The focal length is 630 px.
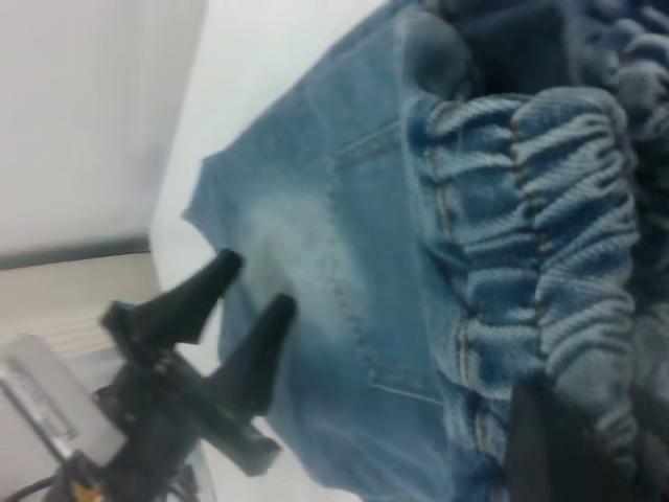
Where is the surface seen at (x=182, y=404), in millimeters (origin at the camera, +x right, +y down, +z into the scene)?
(-79, 80, 347)

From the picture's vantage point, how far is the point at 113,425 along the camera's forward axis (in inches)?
13.53

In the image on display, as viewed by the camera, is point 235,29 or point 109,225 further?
point 109,225

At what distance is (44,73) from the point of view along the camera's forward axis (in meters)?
0.611

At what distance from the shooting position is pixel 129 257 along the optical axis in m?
1.081

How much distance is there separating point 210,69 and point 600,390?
459 mm

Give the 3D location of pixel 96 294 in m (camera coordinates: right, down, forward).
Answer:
(-0.376, 0.061, 1.037)

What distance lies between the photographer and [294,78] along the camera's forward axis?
37.2 cm

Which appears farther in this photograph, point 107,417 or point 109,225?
point 109,225

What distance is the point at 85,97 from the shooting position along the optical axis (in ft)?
2.195

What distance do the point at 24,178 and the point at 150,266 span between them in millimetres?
322

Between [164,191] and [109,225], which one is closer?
[164,191]

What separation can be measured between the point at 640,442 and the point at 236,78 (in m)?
0.404

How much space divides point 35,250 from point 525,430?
104.7 cm

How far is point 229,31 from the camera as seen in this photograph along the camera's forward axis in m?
0.456

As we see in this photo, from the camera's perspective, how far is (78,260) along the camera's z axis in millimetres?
1046

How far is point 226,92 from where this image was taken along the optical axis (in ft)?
1.608
